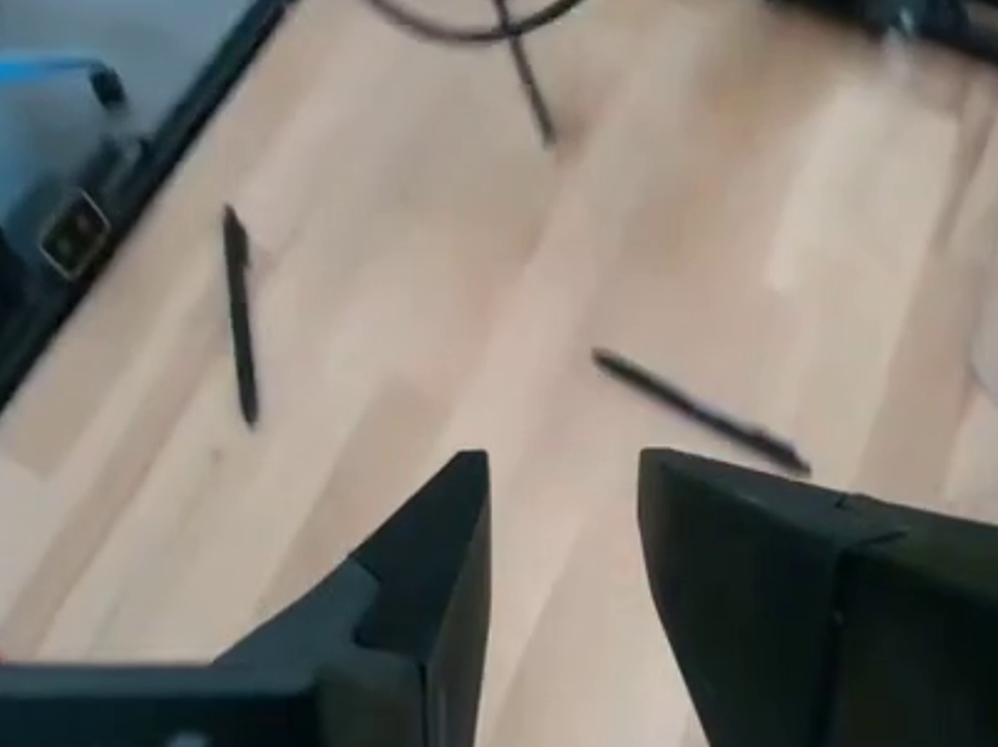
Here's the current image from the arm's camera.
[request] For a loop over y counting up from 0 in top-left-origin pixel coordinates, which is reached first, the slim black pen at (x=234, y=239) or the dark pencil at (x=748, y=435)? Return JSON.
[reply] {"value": "the slim black pen"}
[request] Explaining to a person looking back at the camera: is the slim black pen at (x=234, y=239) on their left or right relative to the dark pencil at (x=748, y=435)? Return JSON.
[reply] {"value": "right"}
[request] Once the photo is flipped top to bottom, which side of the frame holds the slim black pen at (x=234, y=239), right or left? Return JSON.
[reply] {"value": "left"}
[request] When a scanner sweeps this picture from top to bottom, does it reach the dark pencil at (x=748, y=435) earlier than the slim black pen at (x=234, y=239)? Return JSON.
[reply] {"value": "no"}
